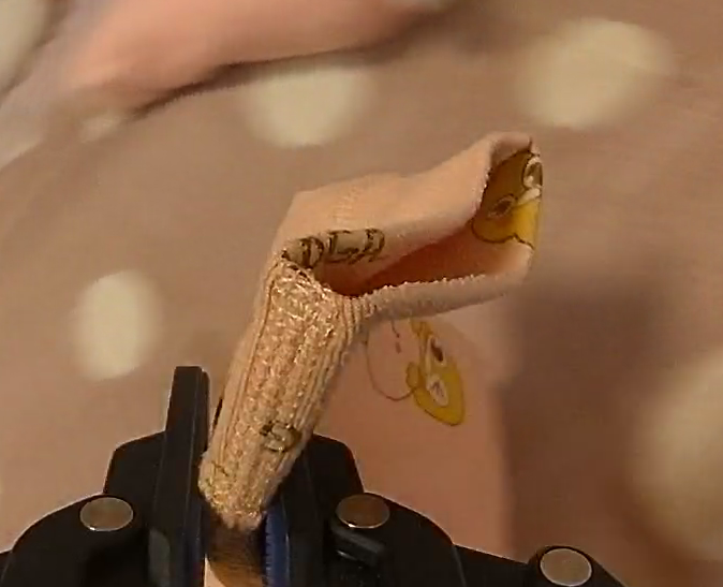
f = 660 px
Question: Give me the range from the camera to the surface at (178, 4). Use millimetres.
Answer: 337 mm.

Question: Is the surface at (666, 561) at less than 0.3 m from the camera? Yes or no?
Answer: Yes.

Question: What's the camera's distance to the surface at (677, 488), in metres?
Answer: 0.200 m.

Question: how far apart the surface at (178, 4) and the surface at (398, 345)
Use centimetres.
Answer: 27.1 cm.

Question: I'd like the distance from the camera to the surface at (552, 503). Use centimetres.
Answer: 22.7 cm.

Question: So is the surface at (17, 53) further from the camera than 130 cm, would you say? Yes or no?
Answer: No.

